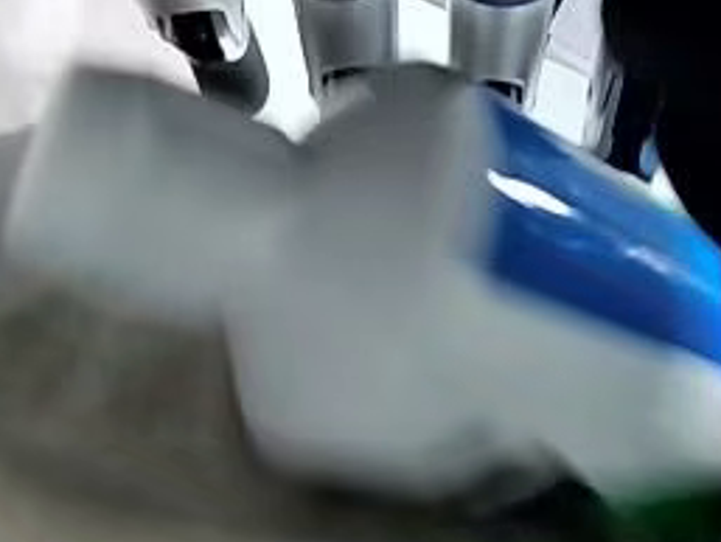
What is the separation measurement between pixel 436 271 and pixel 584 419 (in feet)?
0.108

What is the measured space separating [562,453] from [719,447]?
24 mm

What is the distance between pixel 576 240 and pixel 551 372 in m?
0.021

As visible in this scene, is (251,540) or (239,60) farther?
(239,60)

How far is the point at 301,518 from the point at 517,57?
0.086 meters

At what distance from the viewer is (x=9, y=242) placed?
128 millimetres

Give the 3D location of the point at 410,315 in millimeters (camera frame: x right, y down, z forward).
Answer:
(8, 7, 131)

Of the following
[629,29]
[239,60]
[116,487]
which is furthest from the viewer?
[239,60]

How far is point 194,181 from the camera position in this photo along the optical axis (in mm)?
131

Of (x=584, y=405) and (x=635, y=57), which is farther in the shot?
(x=584, y=405)

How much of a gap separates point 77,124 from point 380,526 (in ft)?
0.258

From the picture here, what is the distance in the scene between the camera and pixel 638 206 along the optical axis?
5.24 inches

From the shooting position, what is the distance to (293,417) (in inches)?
5.63

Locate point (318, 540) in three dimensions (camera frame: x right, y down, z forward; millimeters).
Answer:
(-7, 43, 142)

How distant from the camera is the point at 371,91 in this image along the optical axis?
139 millimetres

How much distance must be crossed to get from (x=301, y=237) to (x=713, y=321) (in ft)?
0.208

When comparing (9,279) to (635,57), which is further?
(9,279)

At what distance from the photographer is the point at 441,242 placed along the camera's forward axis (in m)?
0.128

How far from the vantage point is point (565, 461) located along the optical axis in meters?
0.139

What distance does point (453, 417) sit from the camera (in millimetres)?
138

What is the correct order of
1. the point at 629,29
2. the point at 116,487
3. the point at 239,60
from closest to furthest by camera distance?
the point at 629,29, the point at 116,487, the point at 239,60

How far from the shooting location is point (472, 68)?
15.7 centimetres

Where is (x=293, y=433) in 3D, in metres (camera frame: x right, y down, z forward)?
(-0.011, 0.026, 0.144)
